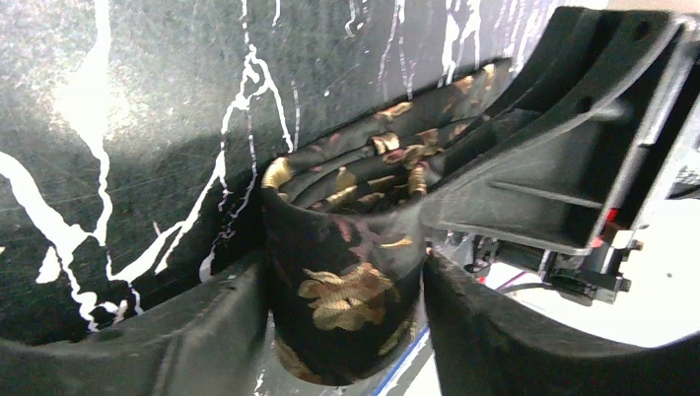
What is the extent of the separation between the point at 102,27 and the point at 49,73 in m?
0.014

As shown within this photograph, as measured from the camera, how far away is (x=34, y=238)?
0.085m

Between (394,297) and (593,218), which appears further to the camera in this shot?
(593,218)

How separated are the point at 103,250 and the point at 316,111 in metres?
0.083

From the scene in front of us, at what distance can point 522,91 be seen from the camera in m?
0.200

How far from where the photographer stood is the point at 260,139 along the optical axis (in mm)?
133

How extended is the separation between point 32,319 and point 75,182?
0.101 feet

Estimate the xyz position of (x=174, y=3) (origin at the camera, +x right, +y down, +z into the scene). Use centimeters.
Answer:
(-4.0, -4.4, 9.6)

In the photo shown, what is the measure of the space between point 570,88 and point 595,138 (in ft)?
0.099

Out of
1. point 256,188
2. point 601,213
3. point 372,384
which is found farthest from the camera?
point 372,384

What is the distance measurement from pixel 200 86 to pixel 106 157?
0.096 feet

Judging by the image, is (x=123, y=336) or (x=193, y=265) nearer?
(x=123, y=336)

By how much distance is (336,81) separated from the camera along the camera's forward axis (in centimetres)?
15.7

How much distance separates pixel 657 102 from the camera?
0.162m

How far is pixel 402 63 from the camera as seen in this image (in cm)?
19.6

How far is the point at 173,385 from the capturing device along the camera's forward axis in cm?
6.6

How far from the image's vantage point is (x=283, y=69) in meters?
0.132

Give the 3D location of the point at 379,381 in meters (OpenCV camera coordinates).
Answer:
(0.022, 0.139, 0.319)

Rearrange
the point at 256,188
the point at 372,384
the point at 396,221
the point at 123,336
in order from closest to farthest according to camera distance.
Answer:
the point at 123,336 → the point at 396,221 → the point at 256,188 → the point at 372,384

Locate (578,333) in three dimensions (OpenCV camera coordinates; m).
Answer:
(0.041, 0.024, 0.075)

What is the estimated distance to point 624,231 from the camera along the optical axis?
0.602ft

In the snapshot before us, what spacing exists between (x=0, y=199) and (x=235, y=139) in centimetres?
5.8

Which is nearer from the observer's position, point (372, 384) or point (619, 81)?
point (619, 81)
